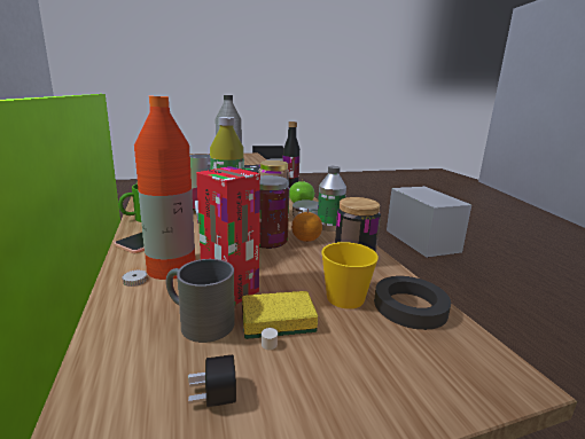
The distance from the camera to the bottle at (293, 154) is 118.0 cm.
Measured from the camera, the farther of the surface at (396, 288) and the jar at (273, 211) is the jar at (273, 211).
The gear at (134, 277) has a depth from the camera of 60.1 cm.
The surface at (470, 414) sits 38.3 cm from the camera.
The estimated distance from the bottle at (293, 154) to the jar at (273, 211) is 50.6 cm.
